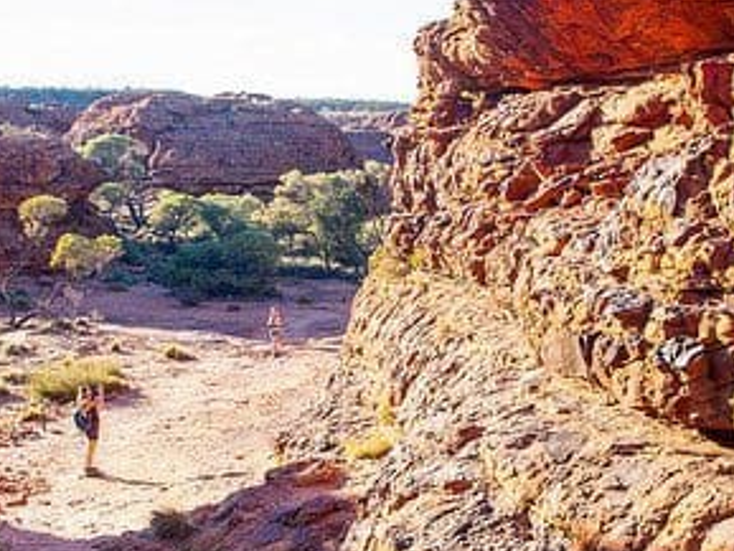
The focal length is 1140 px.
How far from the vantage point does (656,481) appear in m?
8.46

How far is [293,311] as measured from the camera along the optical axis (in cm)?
4485

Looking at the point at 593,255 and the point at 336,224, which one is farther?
the point at 336,224

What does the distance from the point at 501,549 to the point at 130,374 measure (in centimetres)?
2457

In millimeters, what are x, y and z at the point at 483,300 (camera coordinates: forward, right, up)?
(16318, 1681, -373)

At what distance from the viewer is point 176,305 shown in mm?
45355

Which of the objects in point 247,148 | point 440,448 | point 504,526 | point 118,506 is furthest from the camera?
point 247,148

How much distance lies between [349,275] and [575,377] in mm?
43097

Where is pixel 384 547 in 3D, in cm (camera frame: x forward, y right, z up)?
(1065, 17, -258)

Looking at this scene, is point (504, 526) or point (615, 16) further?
point (615, 16)

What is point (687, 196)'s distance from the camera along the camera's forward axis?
10.3m

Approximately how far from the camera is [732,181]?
32.2ft

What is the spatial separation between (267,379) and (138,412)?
4348 millimetres

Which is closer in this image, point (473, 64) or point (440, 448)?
point (440, 448)

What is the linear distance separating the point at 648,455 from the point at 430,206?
1346cm

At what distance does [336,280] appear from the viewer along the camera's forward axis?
53313 mm

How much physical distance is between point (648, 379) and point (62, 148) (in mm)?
43905

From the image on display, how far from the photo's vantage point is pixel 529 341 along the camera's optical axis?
12717 mm

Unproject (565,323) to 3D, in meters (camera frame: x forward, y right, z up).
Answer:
(11.12, 1.95, -0.48)

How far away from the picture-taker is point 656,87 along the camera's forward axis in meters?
14.7

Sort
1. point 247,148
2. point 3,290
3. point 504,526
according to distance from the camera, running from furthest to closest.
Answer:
point 247,148, point 3,290, point 504,526

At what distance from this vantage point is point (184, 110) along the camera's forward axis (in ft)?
253

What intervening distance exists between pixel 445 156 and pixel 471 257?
484 centimetres
